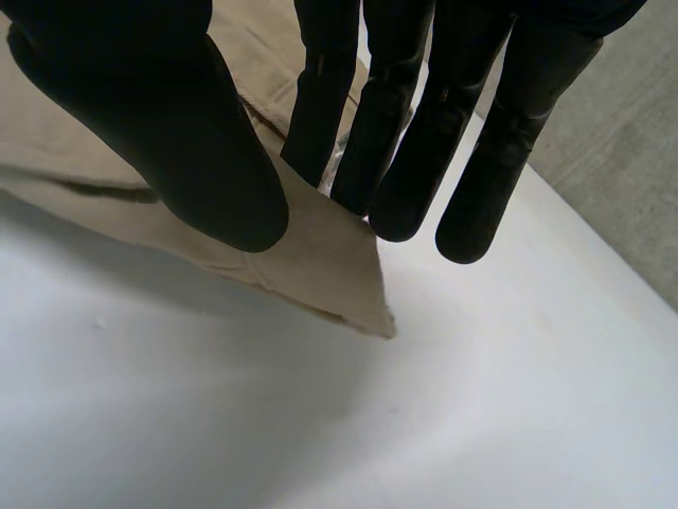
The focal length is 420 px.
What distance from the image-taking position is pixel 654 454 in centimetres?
24.7

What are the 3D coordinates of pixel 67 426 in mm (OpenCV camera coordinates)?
(-77, 51, 119)

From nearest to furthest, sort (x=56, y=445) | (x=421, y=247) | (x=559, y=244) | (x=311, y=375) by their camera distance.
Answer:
(x=56, y=445)
(x=311, y=375)
(x=421, y=247)
(x=559, y=244)

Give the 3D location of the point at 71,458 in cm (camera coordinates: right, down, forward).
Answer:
(-7.3, 5.8, 11.5)

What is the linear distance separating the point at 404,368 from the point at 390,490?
0.185 ft

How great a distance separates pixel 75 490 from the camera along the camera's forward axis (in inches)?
4.40

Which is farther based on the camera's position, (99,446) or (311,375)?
(311,375)

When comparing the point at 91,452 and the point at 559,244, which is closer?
the point at 91,452

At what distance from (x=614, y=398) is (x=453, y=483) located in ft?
0.564

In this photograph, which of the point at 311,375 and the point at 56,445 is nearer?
the point at 56,445

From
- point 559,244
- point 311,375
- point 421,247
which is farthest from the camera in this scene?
point 559,244

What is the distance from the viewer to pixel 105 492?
0.113 metres

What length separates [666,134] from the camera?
518 mm

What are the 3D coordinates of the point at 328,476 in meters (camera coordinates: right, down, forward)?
(-0.002, 0.077, 0.142)

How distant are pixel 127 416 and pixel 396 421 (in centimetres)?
10.1

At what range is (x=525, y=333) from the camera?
26.8 cm

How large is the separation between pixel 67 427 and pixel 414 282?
7.13 inches

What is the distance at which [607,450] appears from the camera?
0.742 ft

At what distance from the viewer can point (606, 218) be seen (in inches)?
22.41

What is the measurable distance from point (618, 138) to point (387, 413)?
1.871 feet

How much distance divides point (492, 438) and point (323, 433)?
8.6cm

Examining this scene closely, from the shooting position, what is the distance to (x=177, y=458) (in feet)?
0.411

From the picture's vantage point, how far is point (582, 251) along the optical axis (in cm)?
47.5
